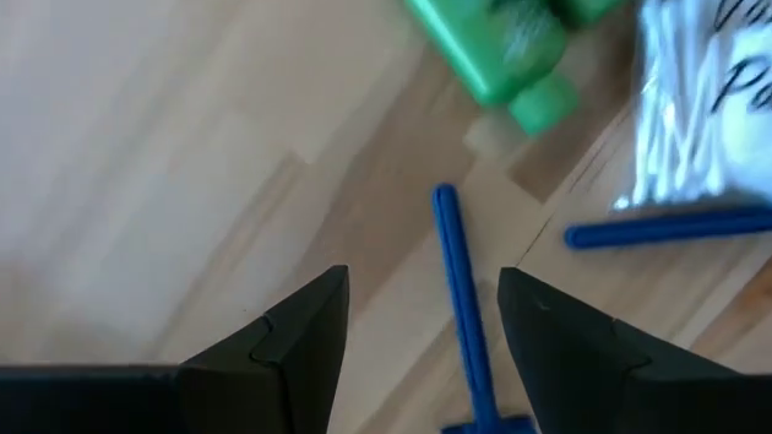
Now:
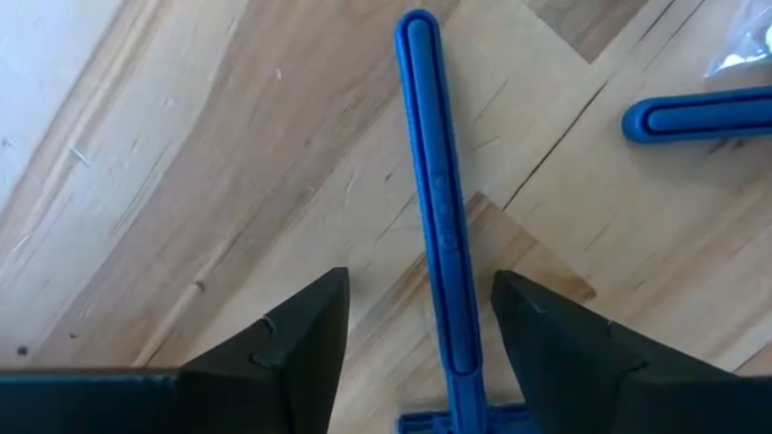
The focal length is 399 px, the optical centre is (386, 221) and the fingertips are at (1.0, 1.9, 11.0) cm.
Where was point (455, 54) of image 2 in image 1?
[466, 204]
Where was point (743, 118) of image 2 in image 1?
[629, 235]
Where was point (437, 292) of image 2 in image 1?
[461, 332]
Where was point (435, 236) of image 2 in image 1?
[459, 297]
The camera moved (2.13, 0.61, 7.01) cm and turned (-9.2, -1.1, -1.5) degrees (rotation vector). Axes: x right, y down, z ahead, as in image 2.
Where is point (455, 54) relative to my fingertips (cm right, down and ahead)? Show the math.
Match in image 1: (466, 204)
Lens distortion: small
With the camera's turn undone = (466, 204) rotated by (9.2, 1.1, 1.5) degrees = (477, 141)
Shift in y = 141 - 54 = 87 px
Pixels from centre = 141 - 221 = -80 px
Depth = (focal length * move down - pixels from centre * move ahead) / shift = (399 * 0.61 - (-80) * 7.01) / 87 = (243.39 - (-560.8)) / 87 = 804.19 / 87 = 9.2 cm
Right of the camera = (x - centre x) * depth / focal length = (455 - 386) * 9.2 / 399 = 1.6 cm
Down from the camera = (y - centre y) * depth / focal length = (54 - 221) * 9.2 / 399 = -3.9 cm
From the fingertips = (right, down, depth) - fingertips = (1.6, -3.9, 9.2) - (1.0, 1.9, 11.0) = (0.6, -5.8, -1.8) cm
Between the fingers? no
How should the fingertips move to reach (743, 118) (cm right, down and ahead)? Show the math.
Match in image 1: (629, 235)
Lens distortion: small
With the camera's turn undone = (629, 235) rotated by (9.2, 1.1, 1.5) degrees = (642, 177)
Shift in x = 642 - 743 = -101 px
Pixels from centre = 642 - 386 = 256 px
Depth = (focal length * move right - pixels from centre * move ahead) / shift = (399 * 2.13 - 256 * 7.01) / (-101) = (849.87 - 1794.56) / (-101) = -944.69 / (-101) = 9.4 cm
Right of the camera ≈ 8.6 cm
Down from the camera ≈ -2.5 cm
From the fingertips = (right, down, depth) - fingertips = (8.6, -2.5, 9.4) - (1.0, 1.9, 11.0) = (7.6, -4.4, -1.6) cm
Between the fingers? no
